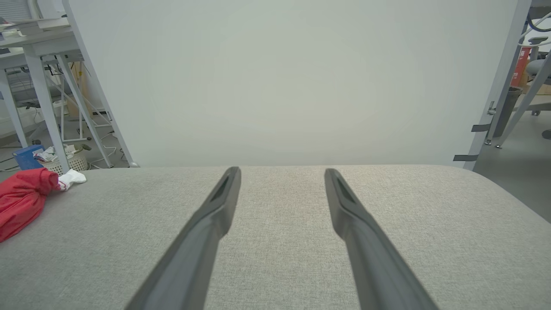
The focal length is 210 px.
depth reading for the spot at pixel (217, 20) (inches): 21.8
the spot at pixel (433, 85) distance to camera (inches): 21.1
distance from the spot at pixel (233, 264) to the spot at pixel (433, 85) (inches): 24.5
the spot at pixel (113, 125) compared to the spot at pixel (147, 245), nearer: spot at pixel (147, 245)
the spot at pixel (182, 124) camera depth (inches): 28.7
est. distance the spot at pixel (113, 125) to the spot at pixel (217, 20) (inches): 22.3
point-to-point distance the spot at pixel (210, 124)–the spot at pixel (182, 124) (inches): 4.2
deeper of the spot at pixel (233, 264) and the spot at pixel (210, 124): spot at pixel (210, 124)
